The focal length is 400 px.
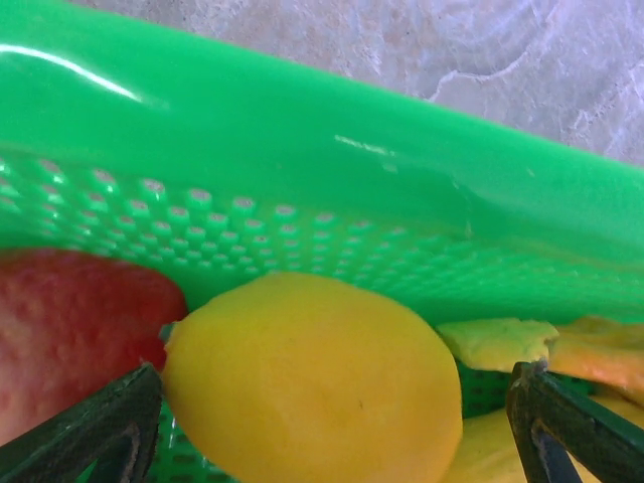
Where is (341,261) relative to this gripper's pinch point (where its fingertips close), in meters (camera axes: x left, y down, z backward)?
(-0.002, -0.030, -0.001)

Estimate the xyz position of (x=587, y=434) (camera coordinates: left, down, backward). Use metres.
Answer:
(-0.044, 0.032, -0.066)

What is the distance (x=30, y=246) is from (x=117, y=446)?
0.051 meters

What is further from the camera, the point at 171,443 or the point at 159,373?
the point at 171,443

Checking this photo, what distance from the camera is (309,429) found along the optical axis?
0.287ft

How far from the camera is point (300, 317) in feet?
0.313

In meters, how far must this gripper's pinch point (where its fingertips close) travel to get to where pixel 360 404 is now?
0.008

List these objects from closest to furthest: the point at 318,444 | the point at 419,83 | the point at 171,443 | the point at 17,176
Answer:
1. the point at 17,176
2. the point at 318,444
3. the point at 171,443
4. the point at 419,83

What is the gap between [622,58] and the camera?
0.701 feet

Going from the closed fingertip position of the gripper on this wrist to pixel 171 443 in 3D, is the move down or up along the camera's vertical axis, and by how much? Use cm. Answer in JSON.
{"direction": "down", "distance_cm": 3.1}

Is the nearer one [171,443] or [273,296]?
[273,296]

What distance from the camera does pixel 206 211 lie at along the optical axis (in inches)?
2.85

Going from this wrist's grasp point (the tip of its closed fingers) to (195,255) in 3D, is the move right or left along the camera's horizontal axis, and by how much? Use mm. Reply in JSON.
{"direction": "left", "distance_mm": 34}

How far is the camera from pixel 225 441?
9.2 cm

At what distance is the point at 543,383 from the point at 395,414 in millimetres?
33

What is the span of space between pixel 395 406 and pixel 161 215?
68 mm

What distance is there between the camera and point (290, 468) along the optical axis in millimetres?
86

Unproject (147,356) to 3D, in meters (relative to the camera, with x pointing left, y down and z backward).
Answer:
(0.046, 0.029, -0.100)

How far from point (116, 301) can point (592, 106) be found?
23.7 cm

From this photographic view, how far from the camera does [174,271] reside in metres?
0.109

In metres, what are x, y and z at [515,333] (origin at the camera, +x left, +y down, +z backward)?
(-0.065, 0.031, -0.134)

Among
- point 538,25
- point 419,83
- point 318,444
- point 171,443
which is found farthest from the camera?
point 538,25

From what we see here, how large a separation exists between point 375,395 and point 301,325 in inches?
0.94

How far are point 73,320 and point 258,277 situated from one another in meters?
0.044

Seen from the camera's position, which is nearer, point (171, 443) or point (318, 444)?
point (318, 444)

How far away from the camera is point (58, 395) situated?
8.2 centimetres

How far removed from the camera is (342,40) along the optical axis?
16.1 centimetres
